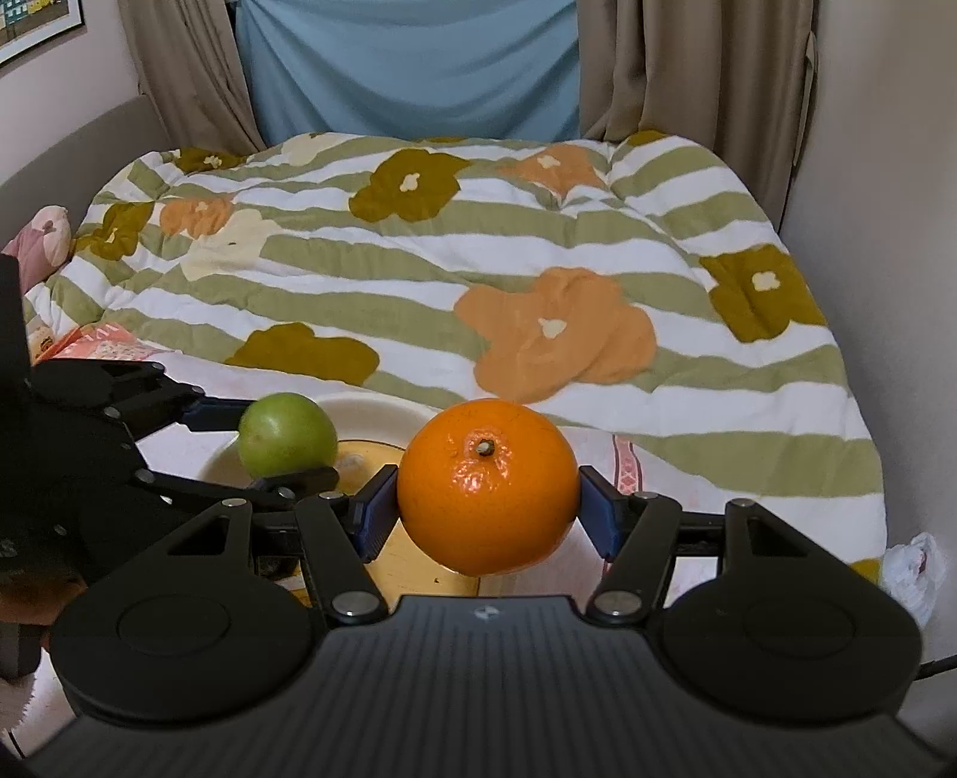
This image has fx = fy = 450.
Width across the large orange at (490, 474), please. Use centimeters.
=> around 5.3 cm
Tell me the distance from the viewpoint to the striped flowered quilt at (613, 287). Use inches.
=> around 25.2 in
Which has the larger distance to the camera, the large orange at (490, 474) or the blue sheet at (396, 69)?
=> the blue sheet
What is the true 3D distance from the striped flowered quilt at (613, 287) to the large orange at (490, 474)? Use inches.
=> around 22.6 in
